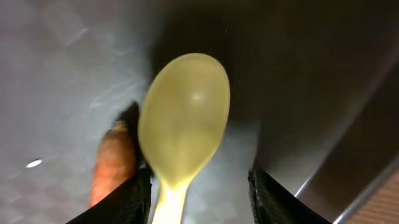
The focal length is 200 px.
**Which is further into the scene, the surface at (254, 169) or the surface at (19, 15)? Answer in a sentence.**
As for the surface at (254, 169) and the surface at (19, 15), the farther away is the surface at (254, 169).

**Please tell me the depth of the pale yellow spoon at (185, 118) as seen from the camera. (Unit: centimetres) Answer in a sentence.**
The depth of the pale yellow spoon at (185, 118) is 7.7 centimeters.

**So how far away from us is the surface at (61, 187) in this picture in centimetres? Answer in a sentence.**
Relative to the camera, the surface at (61, 187) sits at a depth of 10.3 centimeters.

